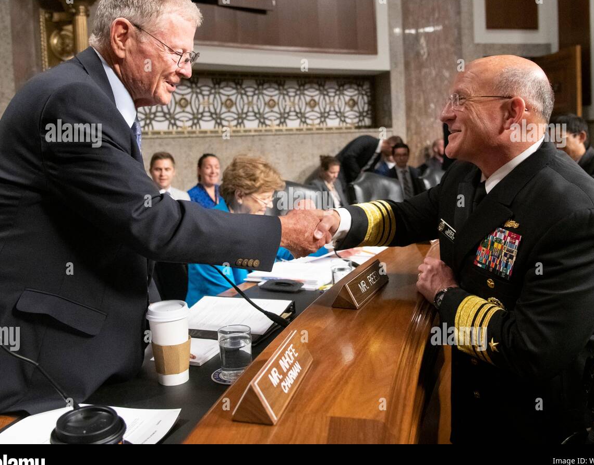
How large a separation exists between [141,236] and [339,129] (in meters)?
7.44

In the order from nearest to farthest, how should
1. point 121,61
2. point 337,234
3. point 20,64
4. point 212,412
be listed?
point 212,412 → point 121,61 → point 337,234 → point 20,64

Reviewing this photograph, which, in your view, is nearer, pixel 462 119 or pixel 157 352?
pixel 157 352

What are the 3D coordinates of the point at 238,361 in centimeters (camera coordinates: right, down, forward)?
(-14, 31, 137)

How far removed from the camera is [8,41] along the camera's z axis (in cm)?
540

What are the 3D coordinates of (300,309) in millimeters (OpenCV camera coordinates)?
(11, 273, 1993)

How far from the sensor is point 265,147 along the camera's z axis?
7.79 m

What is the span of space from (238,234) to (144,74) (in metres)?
0.49

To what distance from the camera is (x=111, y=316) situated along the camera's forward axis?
1.30 metres

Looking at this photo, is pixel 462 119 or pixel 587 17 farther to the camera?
pixel 587 17

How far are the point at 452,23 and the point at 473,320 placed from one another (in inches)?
316

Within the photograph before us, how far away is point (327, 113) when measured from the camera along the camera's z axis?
8.54 metres

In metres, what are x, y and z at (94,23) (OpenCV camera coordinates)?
(-0.55, -0.57, 1.53)

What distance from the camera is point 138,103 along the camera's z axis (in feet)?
5.11

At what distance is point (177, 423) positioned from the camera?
3.70 feet

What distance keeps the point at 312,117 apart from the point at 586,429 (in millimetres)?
7208

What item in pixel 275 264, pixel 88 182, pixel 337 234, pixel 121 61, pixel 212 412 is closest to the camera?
pixel 212 412

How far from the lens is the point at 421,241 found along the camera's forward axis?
85.6 inches

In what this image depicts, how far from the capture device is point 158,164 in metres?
5.18

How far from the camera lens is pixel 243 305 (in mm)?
1913

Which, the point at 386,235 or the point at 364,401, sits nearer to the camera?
the point at 364,401

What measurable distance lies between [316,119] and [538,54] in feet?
12.4

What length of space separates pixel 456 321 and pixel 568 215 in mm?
388
